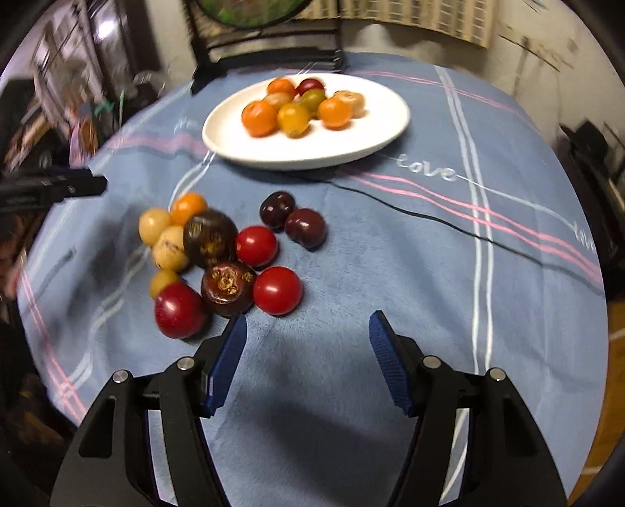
[request] For my lab report, what is the width of the red tomato at 278,289?
A. 0.03 m B. 0.02 m C. 0.07 m D. 0.14 m
[reply] A
[request] Not the pixel distance, the real one: how far is the red tomato at 278,289 from the white plate at 385,120?
A. 0.24 m B. 0.15 m C. 0.10 m
[reply] A
[request] depth of the orange fruit at 259,117
A. 0.50 m B. 0.24 m
[reply] B
